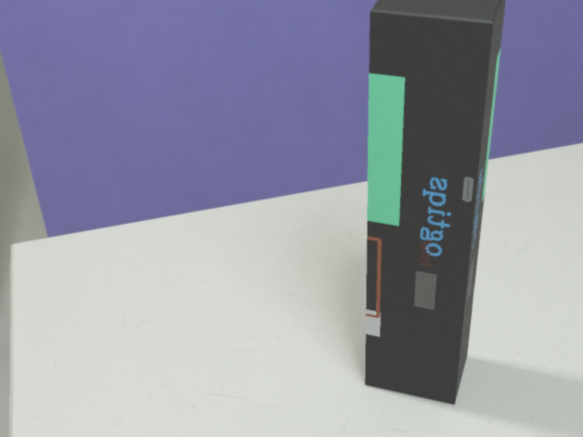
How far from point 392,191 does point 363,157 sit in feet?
1.847

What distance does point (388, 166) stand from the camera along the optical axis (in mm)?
346

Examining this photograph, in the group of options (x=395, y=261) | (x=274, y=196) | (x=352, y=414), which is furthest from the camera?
(x=274, y=196)

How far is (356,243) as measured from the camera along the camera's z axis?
0.513m

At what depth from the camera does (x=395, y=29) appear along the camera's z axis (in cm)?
31.2

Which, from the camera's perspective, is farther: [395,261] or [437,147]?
[395,261]

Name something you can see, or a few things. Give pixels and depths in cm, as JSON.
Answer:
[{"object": "box", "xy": [426, 187], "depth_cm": 34.6}]

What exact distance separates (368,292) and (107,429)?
0.137 m

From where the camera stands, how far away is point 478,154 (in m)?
0.330

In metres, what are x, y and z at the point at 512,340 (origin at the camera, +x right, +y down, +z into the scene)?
(0.111, 0.061, 0.443)

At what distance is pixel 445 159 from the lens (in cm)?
33.6

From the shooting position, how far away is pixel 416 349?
0.397 metres

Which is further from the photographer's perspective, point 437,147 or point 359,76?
point 359,76

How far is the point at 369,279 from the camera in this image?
38.3cm

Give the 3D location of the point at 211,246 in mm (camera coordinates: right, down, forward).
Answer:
(-47, 16, 516)

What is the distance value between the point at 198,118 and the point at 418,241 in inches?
19.98

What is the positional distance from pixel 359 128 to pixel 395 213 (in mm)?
541

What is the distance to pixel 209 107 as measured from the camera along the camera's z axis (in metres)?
0.835
